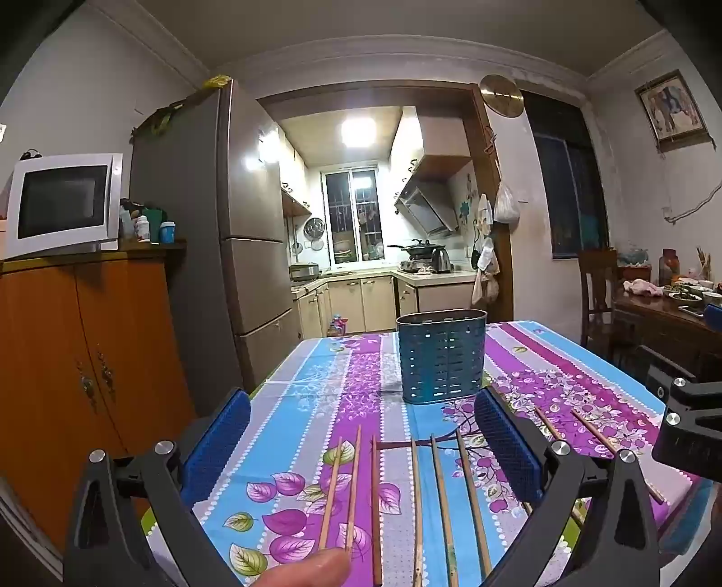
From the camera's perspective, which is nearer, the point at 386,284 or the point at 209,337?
the point at 209,337

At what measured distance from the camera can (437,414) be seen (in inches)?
15.93

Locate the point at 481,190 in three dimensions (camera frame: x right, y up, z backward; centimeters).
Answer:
(82.7, 79.5, -164.3)

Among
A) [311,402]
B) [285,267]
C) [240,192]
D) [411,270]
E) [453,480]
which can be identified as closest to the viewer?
[453,480]

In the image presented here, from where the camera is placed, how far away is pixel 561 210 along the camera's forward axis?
1521mm

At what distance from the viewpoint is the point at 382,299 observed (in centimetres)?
328.0

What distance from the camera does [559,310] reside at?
5.155ft

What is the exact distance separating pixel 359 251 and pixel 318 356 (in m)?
3.159

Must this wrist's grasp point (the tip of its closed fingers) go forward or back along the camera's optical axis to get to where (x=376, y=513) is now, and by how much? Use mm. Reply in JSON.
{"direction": "forward", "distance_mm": 98}

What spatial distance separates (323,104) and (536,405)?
6.511 ft

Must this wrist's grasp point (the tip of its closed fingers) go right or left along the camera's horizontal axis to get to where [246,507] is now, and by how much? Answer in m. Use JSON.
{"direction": "left", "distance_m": 0.129}

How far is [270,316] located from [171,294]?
17.51 inches

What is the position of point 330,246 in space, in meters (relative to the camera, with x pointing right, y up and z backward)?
(-0.409, 0.832, -3.725)

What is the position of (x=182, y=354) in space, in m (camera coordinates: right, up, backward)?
(-0.728, -0.191, -0.962)

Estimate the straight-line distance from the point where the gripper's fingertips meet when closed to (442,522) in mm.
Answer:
207

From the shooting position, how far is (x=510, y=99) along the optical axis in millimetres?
1298

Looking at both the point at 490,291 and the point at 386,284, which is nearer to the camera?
the point at 490,291

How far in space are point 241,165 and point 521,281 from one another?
1649 mm

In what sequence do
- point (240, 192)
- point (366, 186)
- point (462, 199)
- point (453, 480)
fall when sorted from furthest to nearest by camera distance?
point (366, 186) > point (462, 199) > point (240, 192) > point (453, 480)

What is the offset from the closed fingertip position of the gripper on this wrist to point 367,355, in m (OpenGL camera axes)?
(0.018, -0.086, -0.573)

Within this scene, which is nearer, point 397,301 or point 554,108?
point 554,108

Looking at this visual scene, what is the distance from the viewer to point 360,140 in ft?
9.000

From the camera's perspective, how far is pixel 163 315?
796 millimetres

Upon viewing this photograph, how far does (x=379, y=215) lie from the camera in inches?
145.22

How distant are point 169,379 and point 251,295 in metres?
0.444

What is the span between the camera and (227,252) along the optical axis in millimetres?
884

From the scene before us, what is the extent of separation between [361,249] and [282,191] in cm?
170.9
